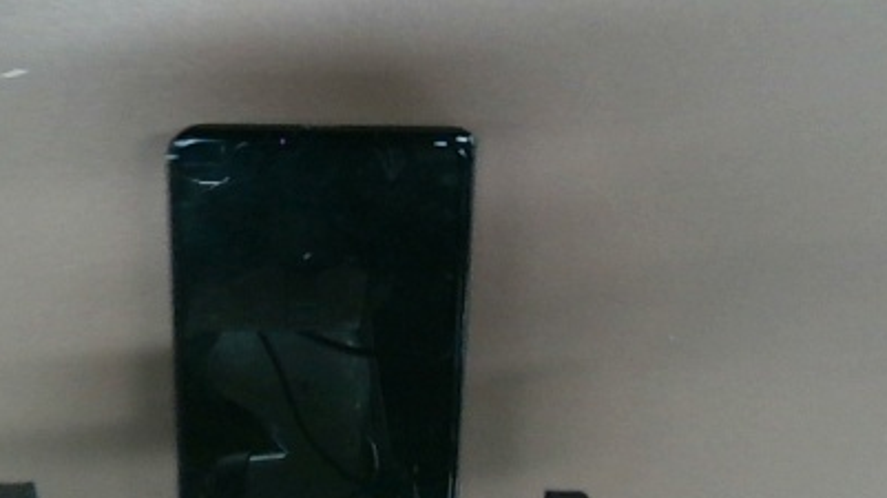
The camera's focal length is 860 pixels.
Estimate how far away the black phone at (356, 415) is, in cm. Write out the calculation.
Actual size ≈ 6.8 cm
Endpoints: (178, 415), (458, 415)
Size in the image = 458 − 178 = 280 px
Distance = focal length × actual size / size in the image = 860 × 6.8 / 280 = 20.9 cm
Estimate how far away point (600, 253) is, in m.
0.215
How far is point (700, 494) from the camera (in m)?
0.233
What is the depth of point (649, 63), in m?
0.204
